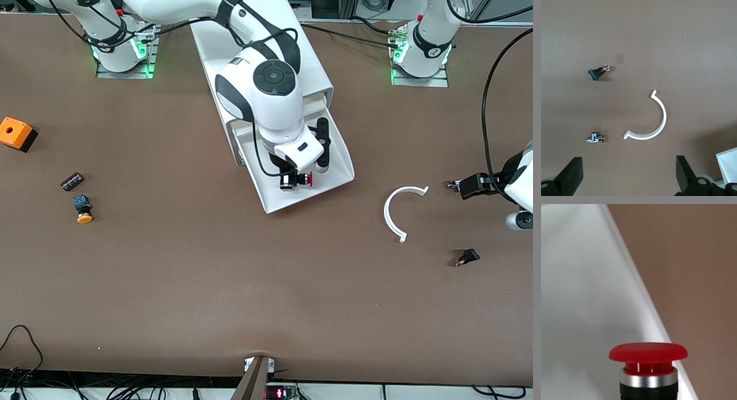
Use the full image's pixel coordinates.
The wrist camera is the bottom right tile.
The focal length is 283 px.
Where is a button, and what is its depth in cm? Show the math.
Pixel: (649, 353)
Opposite edges: (612, 359), (679, 359)
Span in the image = 679 − 612 = 67 px
Physical span ≈ 3.4 cm
Distance = focal length × physical span ÷ span in the image = 283 × 3.4 ÷ 67 = 14.4 cm
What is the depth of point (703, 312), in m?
0.366
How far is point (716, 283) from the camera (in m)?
0.367
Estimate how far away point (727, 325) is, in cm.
37.0
